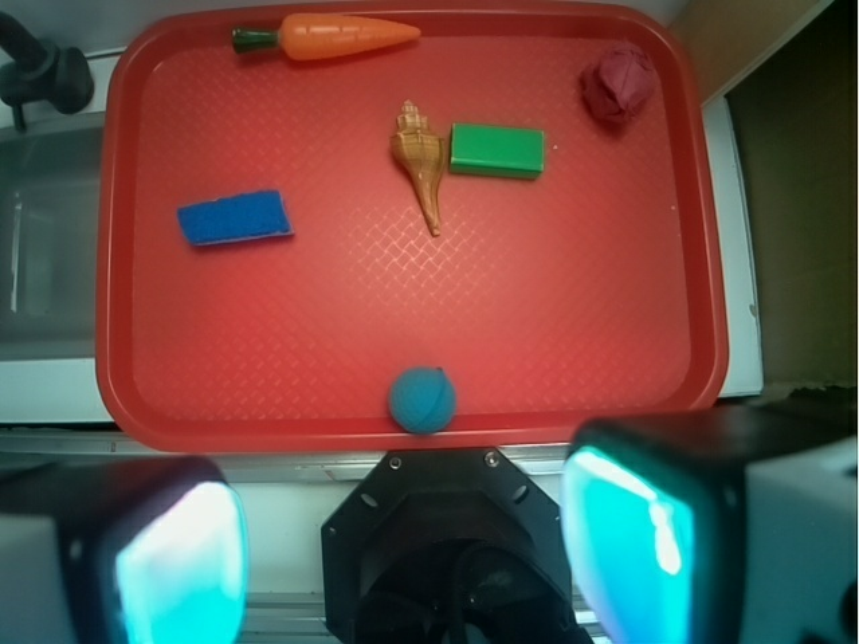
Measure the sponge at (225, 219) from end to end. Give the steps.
Actual size ≈ 6.8 cm
Edge pixels: (180, 226), (286, 212)
Size in the image = √((286 - 180)² + (226 - 212)²) = 107 px
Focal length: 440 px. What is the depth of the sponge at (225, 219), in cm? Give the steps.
Distance = focal length · actual size / size in the image = 440 · 6.8 / 107 = 28.0 cm
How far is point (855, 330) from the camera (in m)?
0.229
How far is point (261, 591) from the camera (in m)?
0.274
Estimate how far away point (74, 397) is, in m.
0.283
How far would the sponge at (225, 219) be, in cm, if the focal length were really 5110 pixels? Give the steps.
Distance = focal length · actual size / size in the image = 5110 · 6.8 / 107 = 324.7 cm
